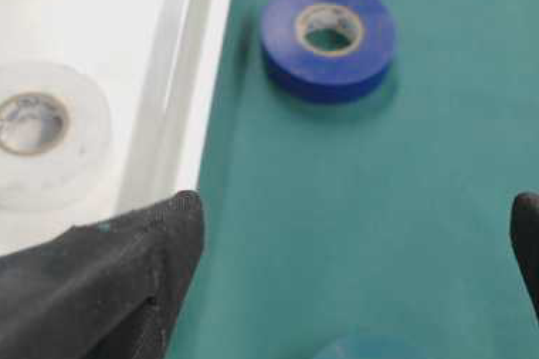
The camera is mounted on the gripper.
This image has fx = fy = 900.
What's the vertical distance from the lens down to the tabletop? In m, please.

0.401 m

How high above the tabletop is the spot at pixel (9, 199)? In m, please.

0.015 m

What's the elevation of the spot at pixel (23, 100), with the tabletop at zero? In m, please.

0.021 m

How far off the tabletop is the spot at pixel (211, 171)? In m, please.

0.000 m

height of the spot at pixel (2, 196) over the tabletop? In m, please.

0.018 m

